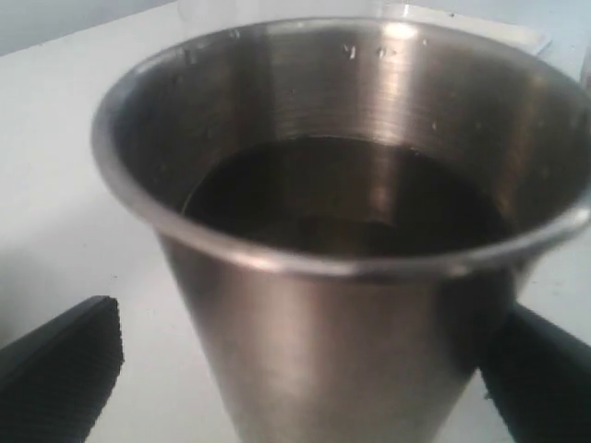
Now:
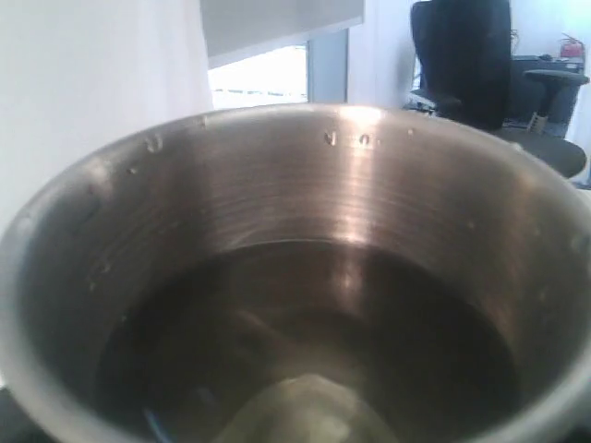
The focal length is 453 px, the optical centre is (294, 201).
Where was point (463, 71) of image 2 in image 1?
out of view
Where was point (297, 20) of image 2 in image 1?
out of view
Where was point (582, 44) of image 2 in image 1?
out of view
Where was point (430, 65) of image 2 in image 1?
out of view
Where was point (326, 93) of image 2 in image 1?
out of view
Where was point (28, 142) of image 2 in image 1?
out of view
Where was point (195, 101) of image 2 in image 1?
out of view
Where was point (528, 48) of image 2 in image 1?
out of view
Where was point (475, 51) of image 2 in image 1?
out of view
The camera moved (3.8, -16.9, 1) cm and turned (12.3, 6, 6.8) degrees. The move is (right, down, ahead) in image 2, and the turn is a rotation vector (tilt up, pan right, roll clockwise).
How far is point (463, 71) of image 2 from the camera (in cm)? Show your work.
Same point in image 1: out of view, so can't triangulate
Estimated depth ~ 170.0 cm
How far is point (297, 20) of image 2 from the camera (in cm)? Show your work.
Same point in image 1: out of view, so can't triangulate
Estimated depth ~ 164.9 cm
